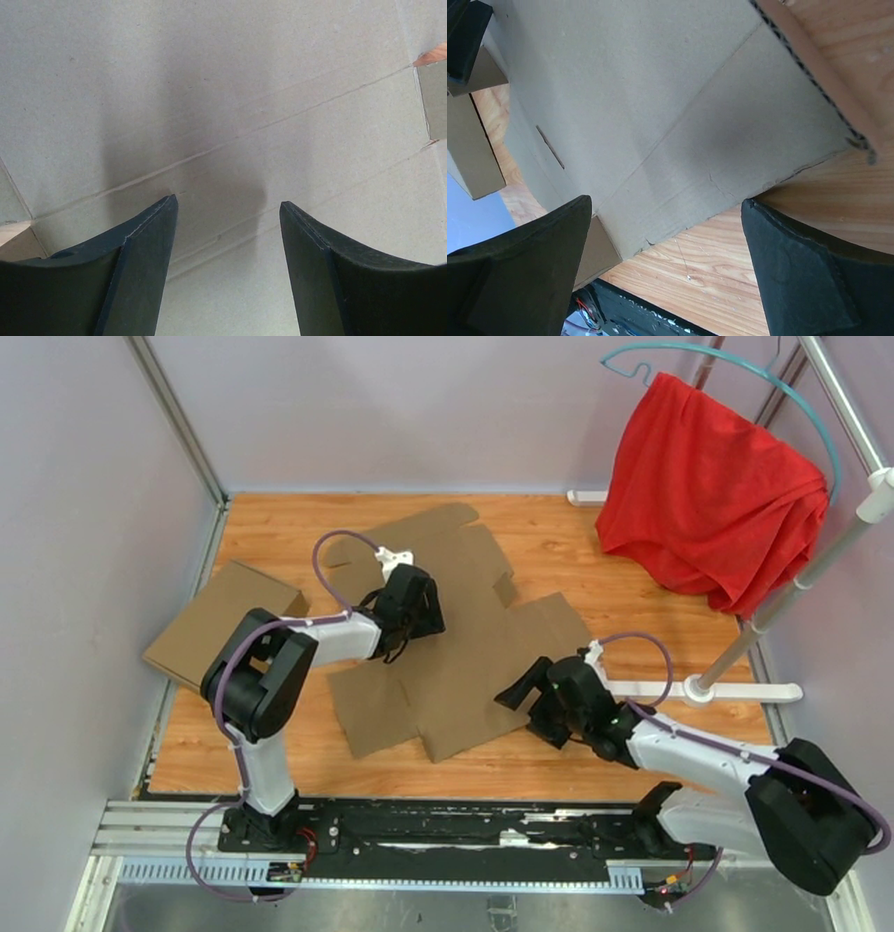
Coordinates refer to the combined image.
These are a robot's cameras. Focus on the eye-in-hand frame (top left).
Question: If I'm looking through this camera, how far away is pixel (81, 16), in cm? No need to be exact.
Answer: 13

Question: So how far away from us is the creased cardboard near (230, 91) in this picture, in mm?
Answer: 154

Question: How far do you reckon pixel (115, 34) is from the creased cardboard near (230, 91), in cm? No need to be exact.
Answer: 7

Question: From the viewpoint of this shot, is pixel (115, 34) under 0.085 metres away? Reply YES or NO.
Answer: NO

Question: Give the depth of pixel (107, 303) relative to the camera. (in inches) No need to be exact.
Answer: 3

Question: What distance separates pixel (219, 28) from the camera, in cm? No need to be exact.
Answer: 15

